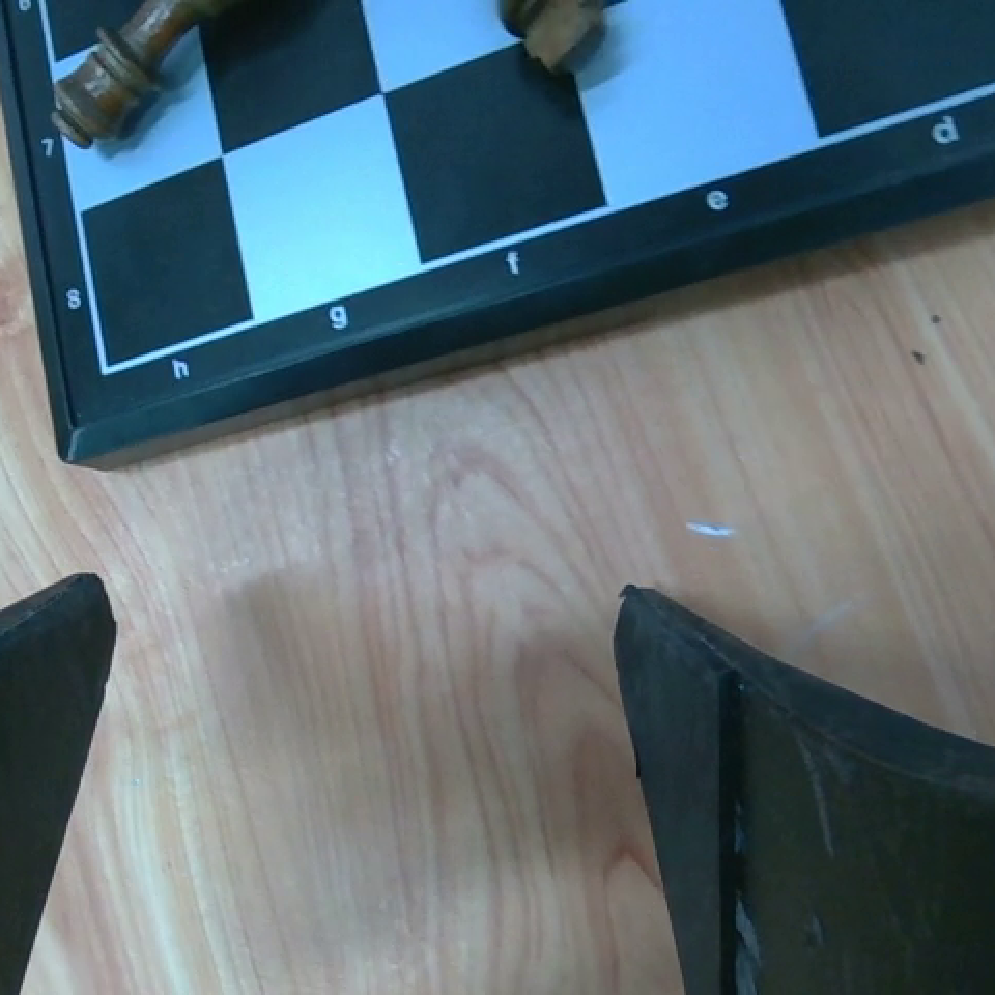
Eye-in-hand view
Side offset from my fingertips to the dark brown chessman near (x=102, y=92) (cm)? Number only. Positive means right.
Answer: -5
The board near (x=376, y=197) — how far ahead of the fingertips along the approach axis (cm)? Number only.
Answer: 5
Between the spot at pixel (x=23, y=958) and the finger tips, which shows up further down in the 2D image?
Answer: the spot at pixel (x=23, y=958)
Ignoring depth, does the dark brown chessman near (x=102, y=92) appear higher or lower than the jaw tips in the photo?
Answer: higher
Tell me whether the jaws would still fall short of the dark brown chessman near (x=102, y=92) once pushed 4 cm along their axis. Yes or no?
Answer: yes
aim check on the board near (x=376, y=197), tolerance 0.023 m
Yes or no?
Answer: no
